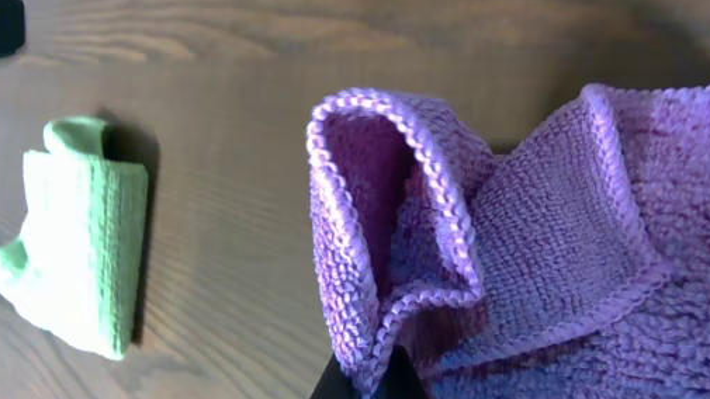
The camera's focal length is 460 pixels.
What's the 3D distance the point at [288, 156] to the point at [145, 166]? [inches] Estimated: 5 in.
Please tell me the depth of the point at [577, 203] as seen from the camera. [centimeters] Around 11 cm.
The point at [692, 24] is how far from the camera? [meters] The point at [692, 24] sits about 0.13 m away.
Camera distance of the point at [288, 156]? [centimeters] The point at [288, 156] sits about 23 cm away.
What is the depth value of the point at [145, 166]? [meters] The depth is 0.32 m.
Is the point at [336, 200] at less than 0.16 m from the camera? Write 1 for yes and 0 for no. 1
